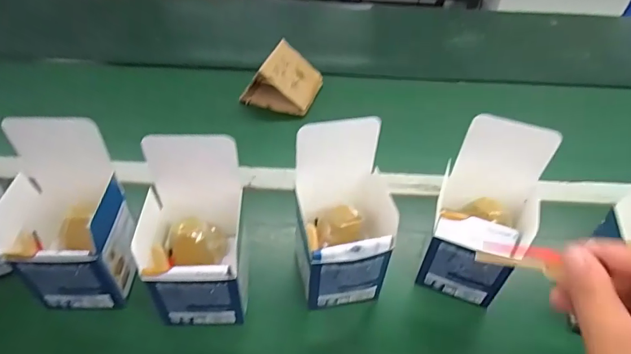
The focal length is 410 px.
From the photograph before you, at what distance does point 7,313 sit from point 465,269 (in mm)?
485

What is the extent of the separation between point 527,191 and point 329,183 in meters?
0.201

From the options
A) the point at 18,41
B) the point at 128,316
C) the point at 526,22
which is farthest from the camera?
the point at 526,22

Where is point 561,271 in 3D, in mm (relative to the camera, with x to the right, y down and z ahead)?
(155, 60, 259)

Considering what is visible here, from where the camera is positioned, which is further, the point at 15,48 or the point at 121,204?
the point at 15,48

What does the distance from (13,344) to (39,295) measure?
0.076 metres

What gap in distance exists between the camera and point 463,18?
0.902 metres

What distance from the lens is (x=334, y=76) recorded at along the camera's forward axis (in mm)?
907

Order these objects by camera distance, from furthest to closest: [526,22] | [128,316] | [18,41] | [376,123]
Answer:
[526,22]
[18,41]
[128,316]
[376,123]

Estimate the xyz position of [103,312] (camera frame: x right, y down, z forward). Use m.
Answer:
(-0.224, 0.142, 0.432)

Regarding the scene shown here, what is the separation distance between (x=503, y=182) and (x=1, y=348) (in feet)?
1.842

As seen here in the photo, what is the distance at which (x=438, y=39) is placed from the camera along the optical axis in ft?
2.996

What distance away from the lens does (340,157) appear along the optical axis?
0.398 meters

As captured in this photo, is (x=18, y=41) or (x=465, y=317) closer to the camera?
(x=465, y=317)

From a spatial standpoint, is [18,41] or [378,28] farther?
[378,28]

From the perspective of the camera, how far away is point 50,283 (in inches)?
15.74

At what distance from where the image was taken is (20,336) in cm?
44.2

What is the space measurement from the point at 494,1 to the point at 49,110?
1.926 meters

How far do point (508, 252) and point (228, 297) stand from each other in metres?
0.277

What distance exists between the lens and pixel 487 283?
0.418 m

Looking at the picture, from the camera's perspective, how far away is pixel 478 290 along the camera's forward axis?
1.419 ft

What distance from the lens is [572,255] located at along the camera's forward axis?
0.825ft

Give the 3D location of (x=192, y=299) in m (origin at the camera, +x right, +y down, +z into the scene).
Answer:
(-0.114, 0.113, 0.381)
